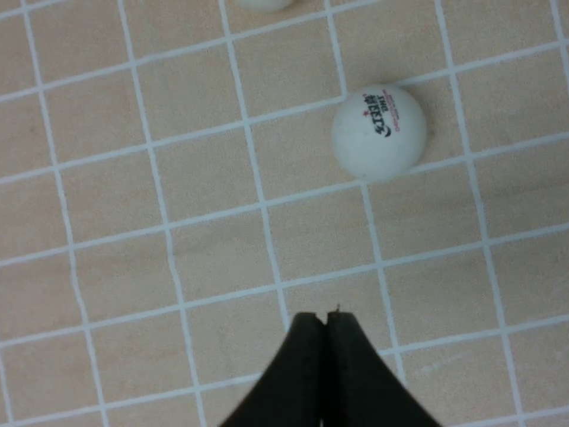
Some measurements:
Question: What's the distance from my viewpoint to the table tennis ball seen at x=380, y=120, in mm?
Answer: Approximately 204 mm

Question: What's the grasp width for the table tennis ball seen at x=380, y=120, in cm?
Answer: Approximately 3.7 cm

